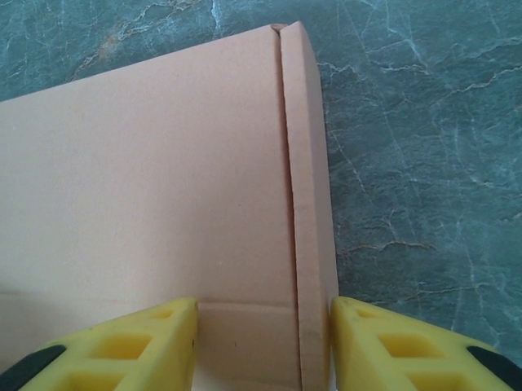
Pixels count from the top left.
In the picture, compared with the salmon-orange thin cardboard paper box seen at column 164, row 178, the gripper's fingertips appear lower.
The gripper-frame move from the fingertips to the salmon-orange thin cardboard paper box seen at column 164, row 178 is 1.2 inches left, 1.3 inches up and 0.9 inches forward.
